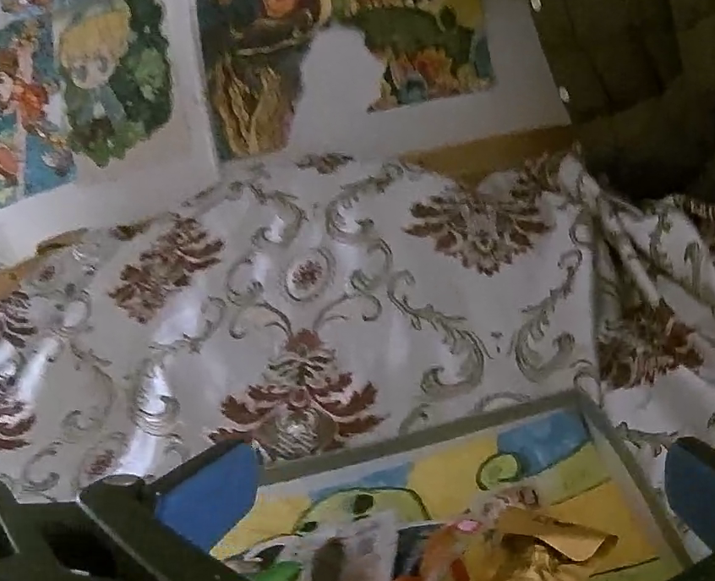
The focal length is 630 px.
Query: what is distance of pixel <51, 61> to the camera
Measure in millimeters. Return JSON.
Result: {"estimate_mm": 1144}
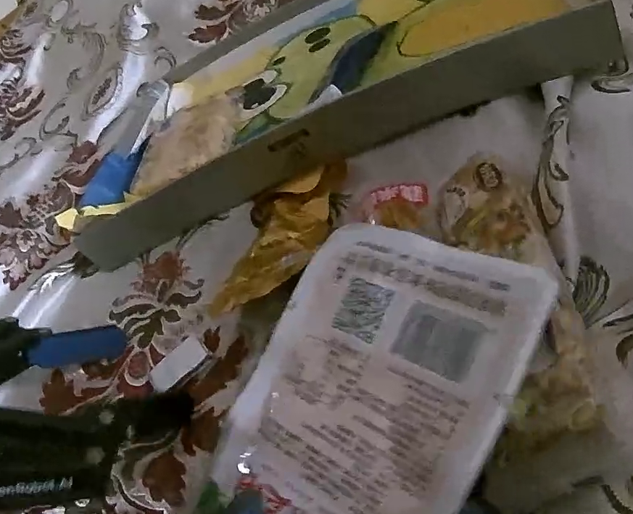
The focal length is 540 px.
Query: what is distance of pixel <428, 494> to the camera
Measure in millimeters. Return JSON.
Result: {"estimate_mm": 135}
